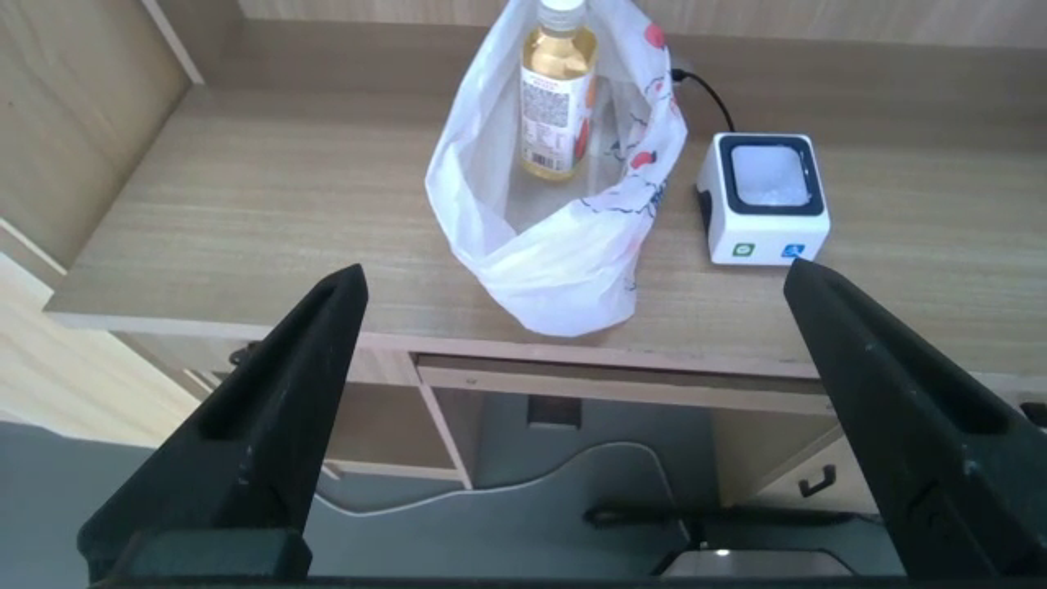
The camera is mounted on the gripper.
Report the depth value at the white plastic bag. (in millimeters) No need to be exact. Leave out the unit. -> 402
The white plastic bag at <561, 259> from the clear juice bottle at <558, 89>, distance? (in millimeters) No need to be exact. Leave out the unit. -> 171
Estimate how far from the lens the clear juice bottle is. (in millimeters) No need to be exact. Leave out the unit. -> 473
